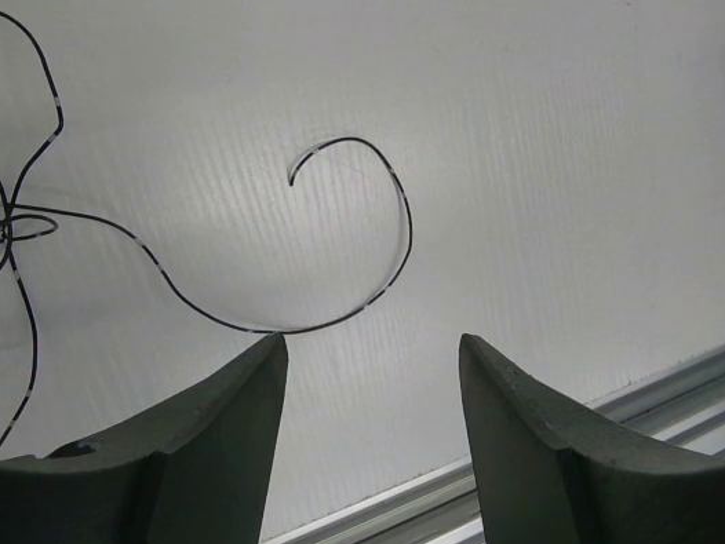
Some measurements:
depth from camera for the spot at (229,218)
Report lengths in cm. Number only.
23.4
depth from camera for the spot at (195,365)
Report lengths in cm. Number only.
23.7
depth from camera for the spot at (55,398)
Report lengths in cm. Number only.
21.9
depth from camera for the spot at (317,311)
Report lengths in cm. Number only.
25.4
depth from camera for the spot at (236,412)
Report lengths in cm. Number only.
9.5
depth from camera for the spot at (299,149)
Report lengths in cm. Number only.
24.1
